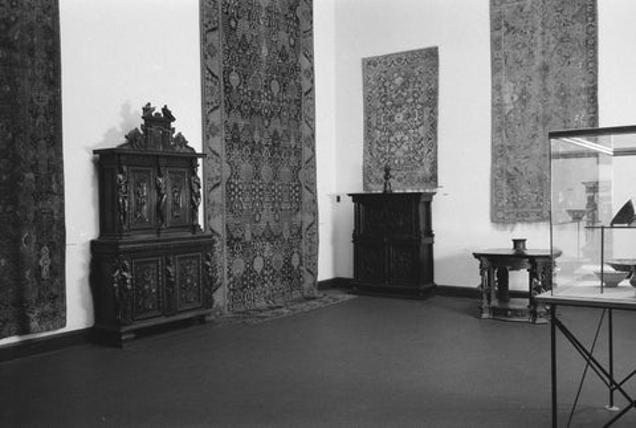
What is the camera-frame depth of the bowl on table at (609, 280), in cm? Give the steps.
Edges: (594, 274), (629, 275)
Physical span across the view ~ 15.1 cm
Span in the image = sqrt((629 - 594)**2 + (275 - 274)**2) = 35 px
Focal length ~ 650 px
Depth = focal length * physical span / span in the image = 650 * 15.1 / 35 = 280.4 cm
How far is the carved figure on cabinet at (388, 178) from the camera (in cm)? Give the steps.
Edges: (387, 164), (387, 192)
Physical span across the view ~ 33.5 cm
Span in the image = 192 - 164 = 28 px
Depth = focal length * physical span / span in the image = 650 * 33.5 / 28 = 777.7 cm
